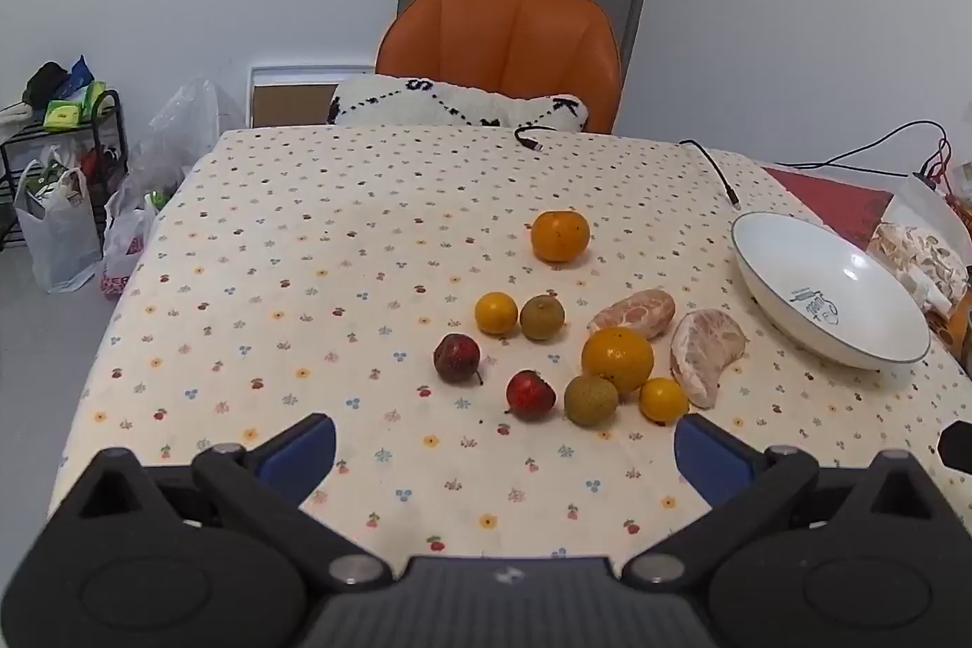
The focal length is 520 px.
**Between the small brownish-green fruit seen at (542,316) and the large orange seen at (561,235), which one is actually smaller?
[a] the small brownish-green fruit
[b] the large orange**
a

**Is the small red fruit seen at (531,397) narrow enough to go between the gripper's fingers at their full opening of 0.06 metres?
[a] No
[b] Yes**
b

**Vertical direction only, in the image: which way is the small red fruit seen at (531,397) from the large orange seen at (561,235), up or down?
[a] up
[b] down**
b

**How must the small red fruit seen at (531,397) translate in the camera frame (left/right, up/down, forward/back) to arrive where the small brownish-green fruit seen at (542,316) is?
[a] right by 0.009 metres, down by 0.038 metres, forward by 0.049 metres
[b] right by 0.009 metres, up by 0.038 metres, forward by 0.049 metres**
b

